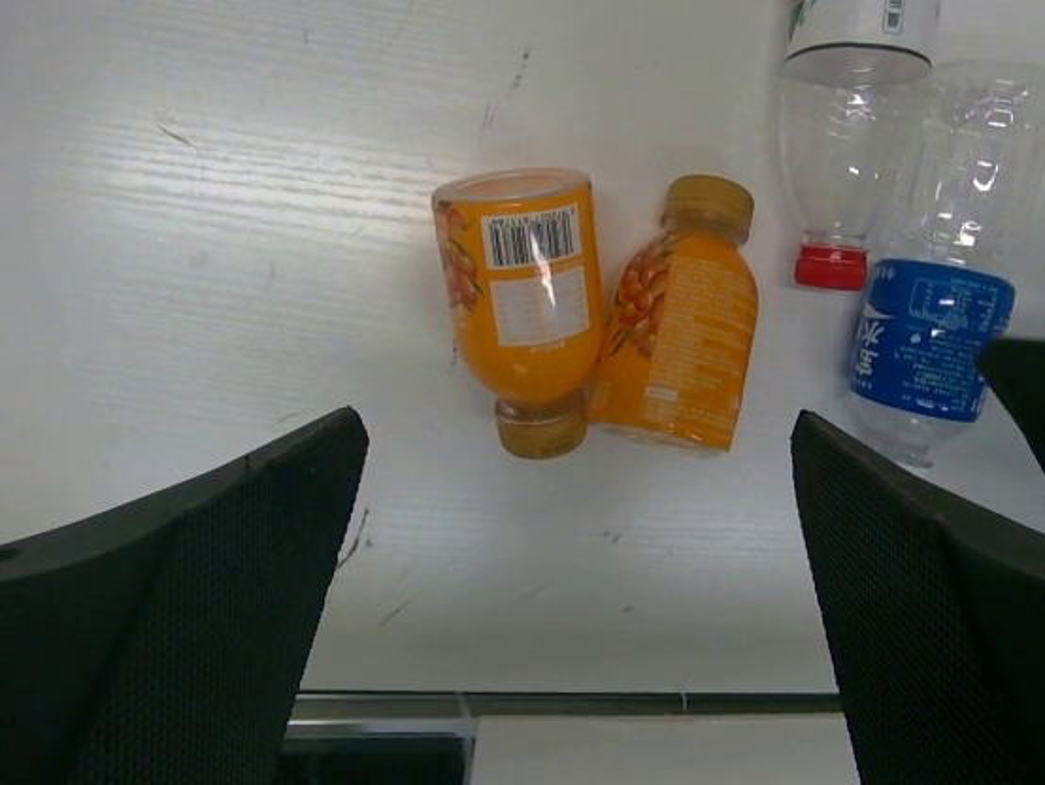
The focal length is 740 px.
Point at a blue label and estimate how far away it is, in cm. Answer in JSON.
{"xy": [932, 314], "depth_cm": 32.8}
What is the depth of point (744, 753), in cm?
39.0
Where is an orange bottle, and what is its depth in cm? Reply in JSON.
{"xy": [685, 308], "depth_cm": 29.6}
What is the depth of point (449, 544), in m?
0.349
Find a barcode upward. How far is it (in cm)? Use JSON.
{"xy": [530, 238], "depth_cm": 26.9}
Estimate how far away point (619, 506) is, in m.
0.364
